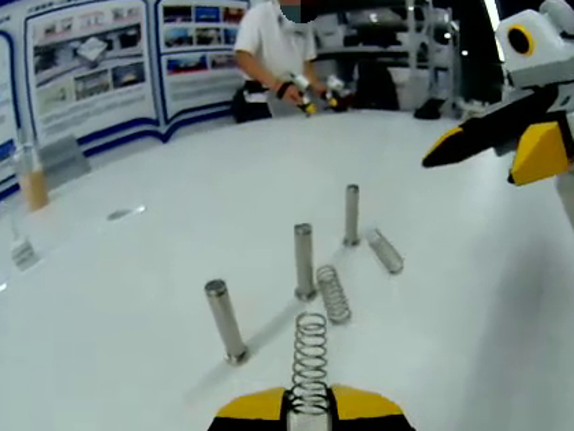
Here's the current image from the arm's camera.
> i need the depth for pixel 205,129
It's 2408 mm away.
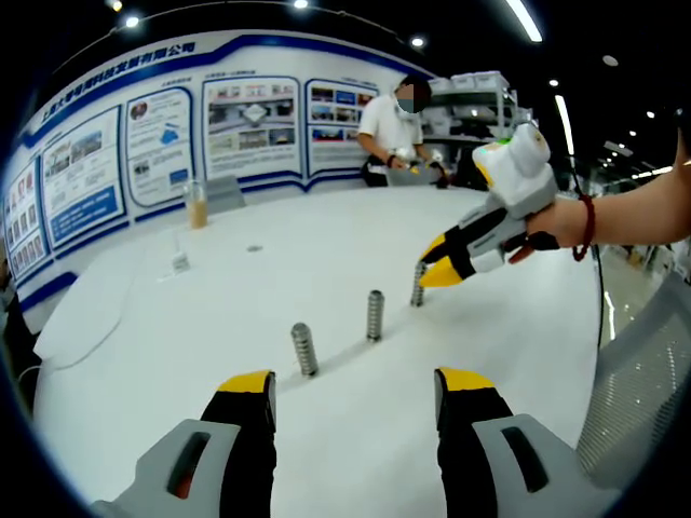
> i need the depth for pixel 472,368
It's 184 mm away.
